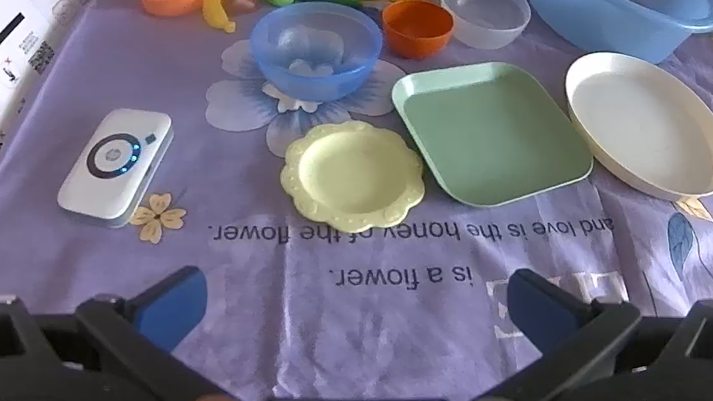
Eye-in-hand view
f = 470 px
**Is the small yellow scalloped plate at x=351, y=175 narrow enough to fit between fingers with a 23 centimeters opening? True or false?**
True.

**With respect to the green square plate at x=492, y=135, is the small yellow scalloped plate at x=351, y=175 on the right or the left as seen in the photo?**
Left.

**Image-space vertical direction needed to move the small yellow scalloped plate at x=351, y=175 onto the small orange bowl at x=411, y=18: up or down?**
Up.

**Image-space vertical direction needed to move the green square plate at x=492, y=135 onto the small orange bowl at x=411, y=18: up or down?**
Up.

